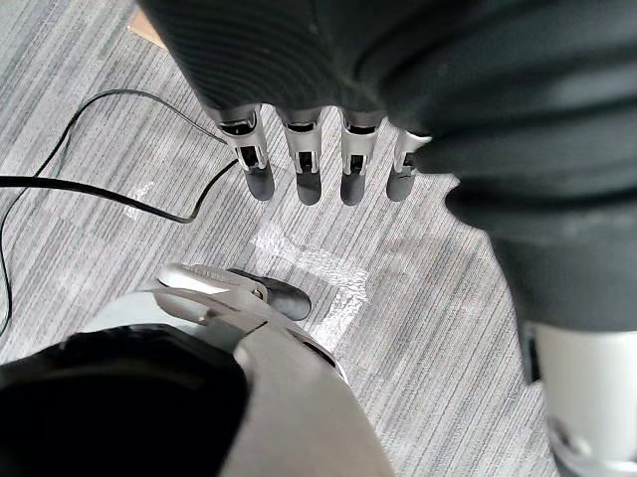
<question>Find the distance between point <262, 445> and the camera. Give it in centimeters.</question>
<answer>9.3</answer>
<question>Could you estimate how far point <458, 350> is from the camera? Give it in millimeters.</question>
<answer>604</answer>
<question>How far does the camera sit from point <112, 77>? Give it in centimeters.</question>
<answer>56.6</answer>
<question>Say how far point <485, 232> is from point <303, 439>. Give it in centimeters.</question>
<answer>9.5</answer>
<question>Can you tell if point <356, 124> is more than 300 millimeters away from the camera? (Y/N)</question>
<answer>N</answer>
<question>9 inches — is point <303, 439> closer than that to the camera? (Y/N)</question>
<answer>Y</answer>
